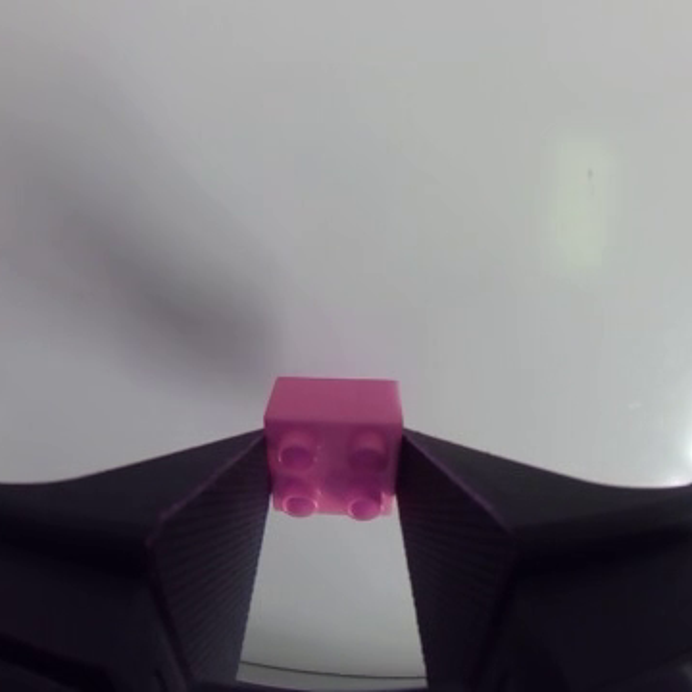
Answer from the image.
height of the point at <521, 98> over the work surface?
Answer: Its height is 0.0 cm.
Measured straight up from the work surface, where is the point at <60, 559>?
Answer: Its height is 10.1 cm.
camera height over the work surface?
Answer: It's 12.8 cm up.
